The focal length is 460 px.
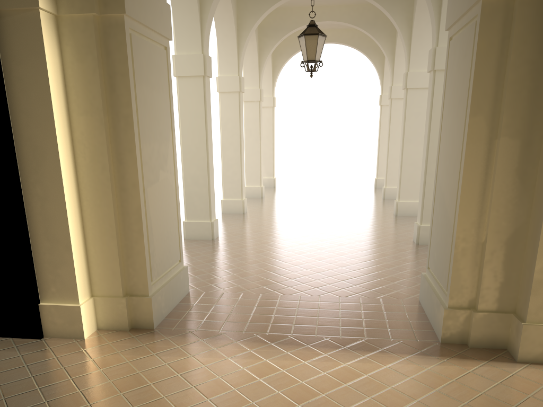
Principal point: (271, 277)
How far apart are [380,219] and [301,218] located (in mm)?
2279

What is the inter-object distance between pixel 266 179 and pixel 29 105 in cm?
1721

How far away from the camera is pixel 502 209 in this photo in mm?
4872

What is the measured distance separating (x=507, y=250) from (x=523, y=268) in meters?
0.27

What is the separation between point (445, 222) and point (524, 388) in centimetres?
211

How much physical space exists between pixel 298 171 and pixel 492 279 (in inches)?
1053

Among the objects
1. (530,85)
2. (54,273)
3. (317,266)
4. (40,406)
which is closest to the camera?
(40,406)

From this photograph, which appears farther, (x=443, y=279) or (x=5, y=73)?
(x=443, y=279)

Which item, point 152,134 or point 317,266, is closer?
point 152,134

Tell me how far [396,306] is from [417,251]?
3.49 m

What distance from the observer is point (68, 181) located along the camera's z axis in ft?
17.1

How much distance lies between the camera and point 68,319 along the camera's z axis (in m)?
5.55

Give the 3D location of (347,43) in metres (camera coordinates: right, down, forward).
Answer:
(3.21, -9.93, 19.71)

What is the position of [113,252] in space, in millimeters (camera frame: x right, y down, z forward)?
(-1902, -302, 5600)

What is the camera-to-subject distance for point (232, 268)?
853cm

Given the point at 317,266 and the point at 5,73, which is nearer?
the point at 5,73

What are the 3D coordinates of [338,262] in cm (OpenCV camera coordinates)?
(129, -29, 890)

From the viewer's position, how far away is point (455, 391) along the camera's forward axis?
4416mm

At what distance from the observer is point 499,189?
4.82 meters

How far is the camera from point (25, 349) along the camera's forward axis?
211 inches

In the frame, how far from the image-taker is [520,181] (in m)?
4.77

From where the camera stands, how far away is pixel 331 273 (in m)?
8.19

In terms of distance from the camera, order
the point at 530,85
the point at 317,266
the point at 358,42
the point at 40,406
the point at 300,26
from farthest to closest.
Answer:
the point at 358,42, the point at 300,26, the point at 317,266, the point at 530,85, the point at 40,406
